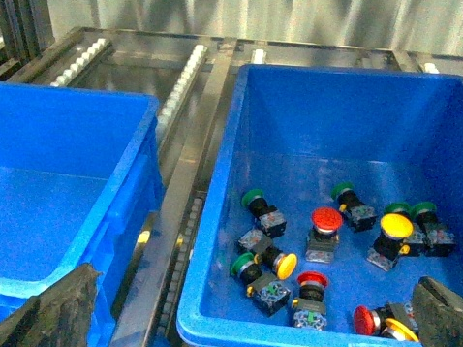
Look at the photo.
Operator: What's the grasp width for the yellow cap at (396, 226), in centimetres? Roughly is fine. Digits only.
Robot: 4
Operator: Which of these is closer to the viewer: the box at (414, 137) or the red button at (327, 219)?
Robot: red button
